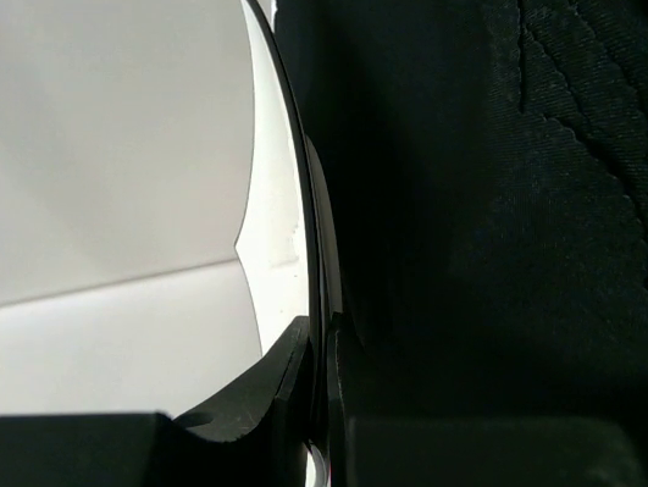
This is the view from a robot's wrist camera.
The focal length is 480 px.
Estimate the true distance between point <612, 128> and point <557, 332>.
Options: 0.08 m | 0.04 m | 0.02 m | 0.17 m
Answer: 0.04 m
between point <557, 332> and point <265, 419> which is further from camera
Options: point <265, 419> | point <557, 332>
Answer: point <557, 332>
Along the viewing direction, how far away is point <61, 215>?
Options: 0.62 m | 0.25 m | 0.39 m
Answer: 0.62 m
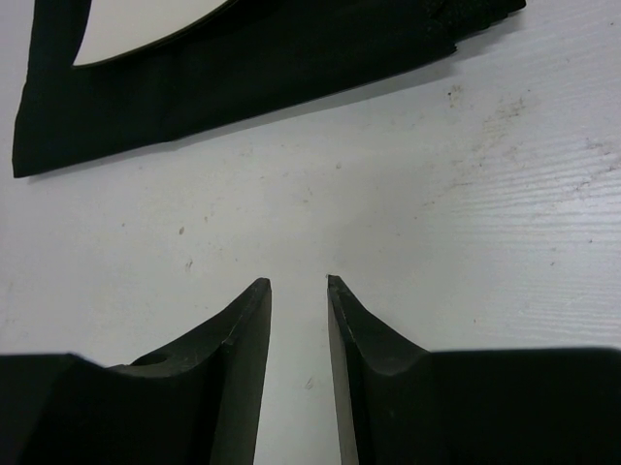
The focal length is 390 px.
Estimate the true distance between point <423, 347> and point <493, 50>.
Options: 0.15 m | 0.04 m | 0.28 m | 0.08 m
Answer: 0.15 m
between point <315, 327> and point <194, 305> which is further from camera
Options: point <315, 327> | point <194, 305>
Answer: point <194, 305>
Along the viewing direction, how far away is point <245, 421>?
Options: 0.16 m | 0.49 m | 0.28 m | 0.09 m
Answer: 0.09 m
